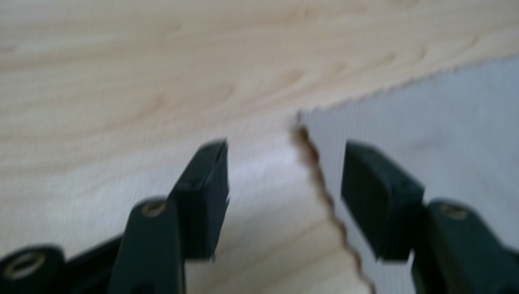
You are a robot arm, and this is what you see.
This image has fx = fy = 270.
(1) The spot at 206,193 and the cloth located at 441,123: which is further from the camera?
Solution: The cloth located at 441,123.
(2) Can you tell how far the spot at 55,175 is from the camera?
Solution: 126 mm.
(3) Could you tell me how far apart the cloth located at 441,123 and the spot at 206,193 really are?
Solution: 178 mm.
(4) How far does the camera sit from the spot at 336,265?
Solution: 125 mm.
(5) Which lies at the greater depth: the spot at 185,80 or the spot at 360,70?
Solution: The spot at 360,70.
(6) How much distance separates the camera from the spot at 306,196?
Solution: 140 mm.
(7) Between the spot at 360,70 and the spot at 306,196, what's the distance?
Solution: 110 mm.
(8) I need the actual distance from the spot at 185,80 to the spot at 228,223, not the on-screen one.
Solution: 93 mm.
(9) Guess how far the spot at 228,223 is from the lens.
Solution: 127 mm.
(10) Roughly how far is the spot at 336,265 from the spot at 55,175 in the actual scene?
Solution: 140 mm.
